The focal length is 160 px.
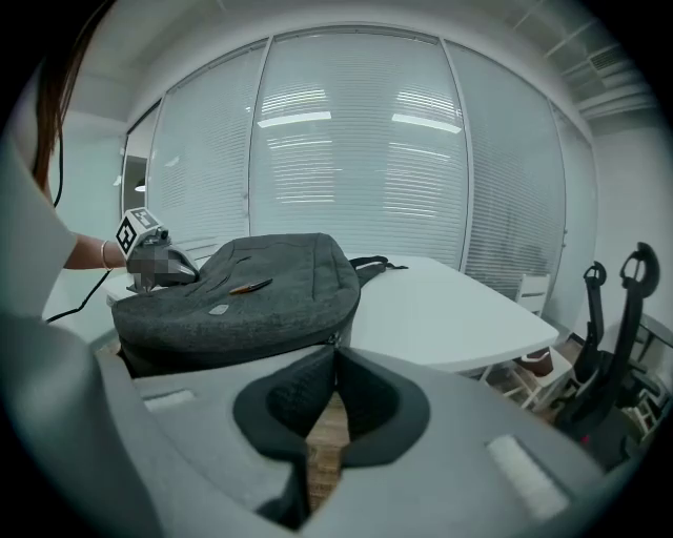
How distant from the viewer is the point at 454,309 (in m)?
0.237

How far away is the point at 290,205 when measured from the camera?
0.707m

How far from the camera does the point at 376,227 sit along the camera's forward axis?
0.700 m

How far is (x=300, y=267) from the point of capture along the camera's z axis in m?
0.310

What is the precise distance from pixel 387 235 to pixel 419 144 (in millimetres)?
472

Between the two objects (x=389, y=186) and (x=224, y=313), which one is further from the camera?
(x=389, y=186)

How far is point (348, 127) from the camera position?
59.0cm

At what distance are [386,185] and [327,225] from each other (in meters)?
0.325

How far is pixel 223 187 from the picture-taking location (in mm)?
701

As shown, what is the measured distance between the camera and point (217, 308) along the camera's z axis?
0.158m

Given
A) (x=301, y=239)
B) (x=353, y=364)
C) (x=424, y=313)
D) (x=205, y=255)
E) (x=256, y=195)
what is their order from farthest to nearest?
(x=256, y=195), (x=205, y=255), (x=301, y=239), (x=424, y=313), (x=353, y=364)

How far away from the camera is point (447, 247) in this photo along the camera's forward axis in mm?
688

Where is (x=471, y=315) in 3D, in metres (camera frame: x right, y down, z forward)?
(0.227, 0.080, 0.213)

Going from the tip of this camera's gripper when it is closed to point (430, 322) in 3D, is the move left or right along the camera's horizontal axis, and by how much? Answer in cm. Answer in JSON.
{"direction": "right", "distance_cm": 14.4}

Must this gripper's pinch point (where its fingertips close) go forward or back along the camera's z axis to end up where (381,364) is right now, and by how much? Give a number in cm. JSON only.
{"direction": "back", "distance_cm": 2.9}

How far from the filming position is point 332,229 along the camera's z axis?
0.720 meters

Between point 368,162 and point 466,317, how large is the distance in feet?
2.299

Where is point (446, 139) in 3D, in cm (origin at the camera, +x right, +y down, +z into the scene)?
(53.6, -63.1, 55.2)

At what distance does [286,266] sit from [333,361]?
260mm

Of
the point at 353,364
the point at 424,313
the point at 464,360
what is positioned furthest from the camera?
the point at 424,313

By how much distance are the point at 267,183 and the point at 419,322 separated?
0.825 metres

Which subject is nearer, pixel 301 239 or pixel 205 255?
pixel 301 239

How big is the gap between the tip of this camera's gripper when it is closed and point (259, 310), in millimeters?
89

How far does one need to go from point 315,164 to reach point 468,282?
0.749 meters

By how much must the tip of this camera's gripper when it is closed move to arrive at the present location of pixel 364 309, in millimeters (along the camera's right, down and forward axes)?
(50, 12, 136)

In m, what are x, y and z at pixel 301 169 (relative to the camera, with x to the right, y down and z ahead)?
(-0.165, -0.458, 0.659)

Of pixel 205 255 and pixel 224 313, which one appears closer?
pixel 224 313
